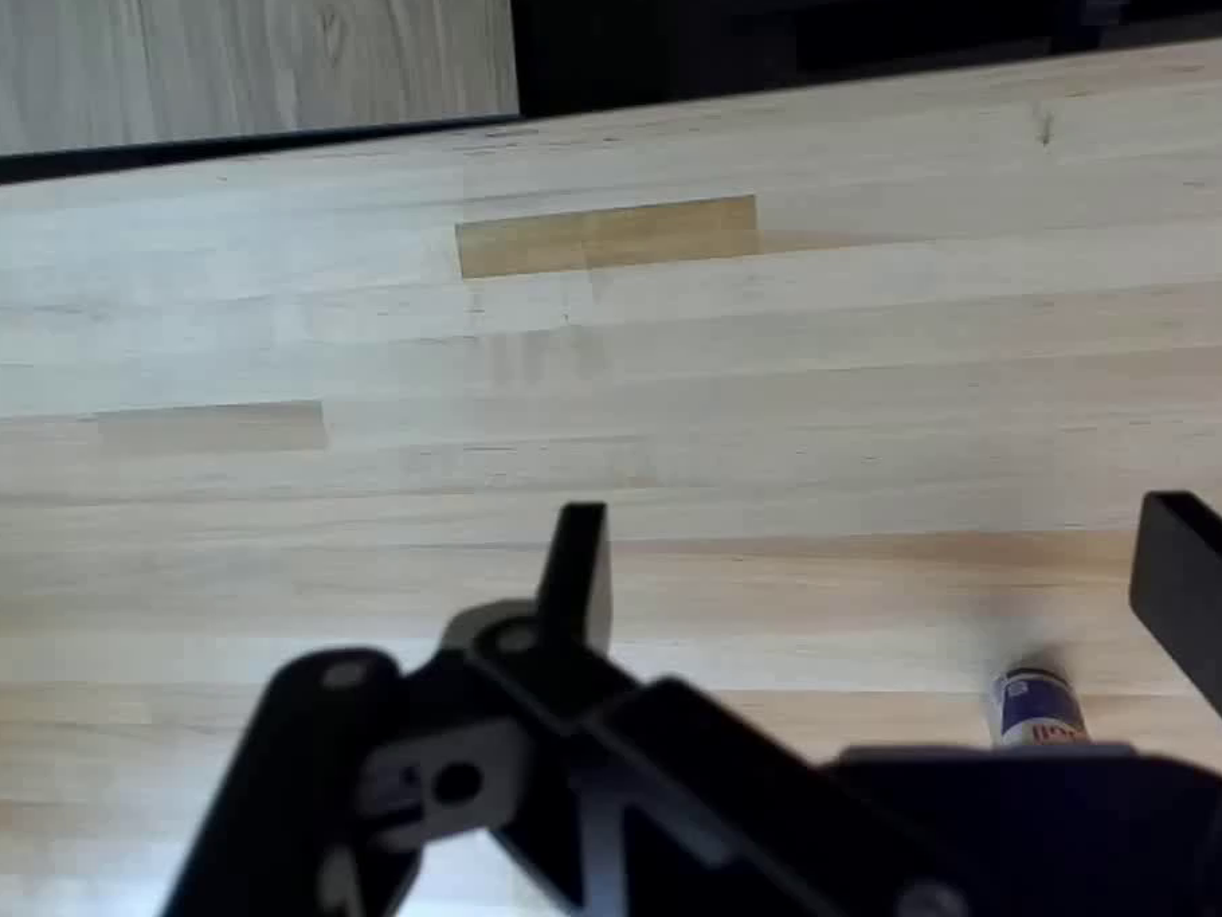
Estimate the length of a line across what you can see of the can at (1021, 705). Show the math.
Real size ~ 4.9 cm
Endpoints: (988, 707), (1077, 703)
Size in the image = sqrt((1077 - 988)**2 + (707 - 703)**2) = 89 px
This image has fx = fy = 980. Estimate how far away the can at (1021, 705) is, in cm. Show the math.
Depth = focal length * real size / size in the image = 980 * 4.9 / 89 = 54.0 cm
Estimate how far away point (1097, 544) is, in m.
0.565
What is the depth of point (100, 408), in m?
0.696
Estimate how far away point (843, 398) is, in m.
0.580
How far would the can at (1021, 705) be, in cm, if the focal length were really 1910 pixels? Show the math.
Depth = focal length * real size / size in the image = 1910 * 4.9 / 89 = 105.2 cm
